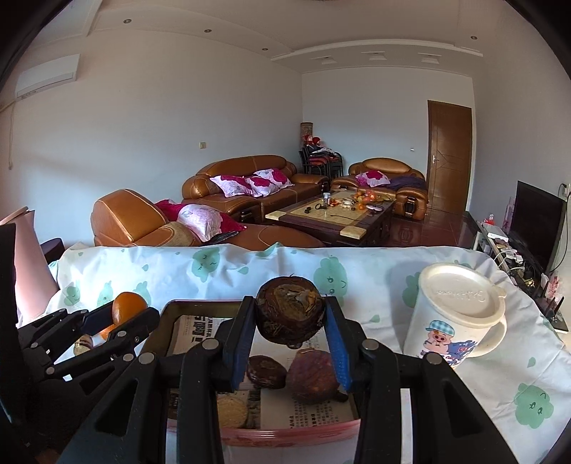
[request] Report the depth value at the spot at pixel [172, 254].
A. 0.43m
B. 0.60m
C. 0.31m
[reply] C.
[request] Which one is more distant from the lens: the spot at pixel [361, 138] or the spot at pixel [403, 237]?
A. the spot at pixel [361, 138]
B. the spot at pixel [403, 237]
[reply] A.
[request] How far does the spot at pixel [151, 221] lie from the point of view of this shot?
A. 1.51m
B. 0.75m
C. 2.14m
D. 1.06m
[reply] D.
